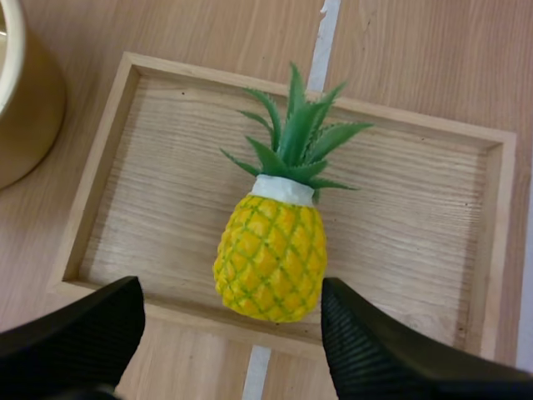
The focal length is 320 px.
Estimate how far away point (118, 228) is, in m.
0.210
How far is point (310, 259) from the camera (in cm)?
15.6
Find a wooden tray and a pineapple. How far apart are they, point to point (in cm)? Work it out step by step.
Wooden tray: at (417, 239), depth ≈ 20.6 cm
Pineapple: at (269, 268), depth ≈ 15.0 cm
Gap in the image plane ≈ 9.6 cm
Depth gap = 20.6 − 15.0 = 5.6 cm
Straight-line distance = √(gap in the image plane² + depth gap²) = √(9.6² + 5.6²) = 11.1 cm
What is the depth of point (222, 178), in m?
0.214
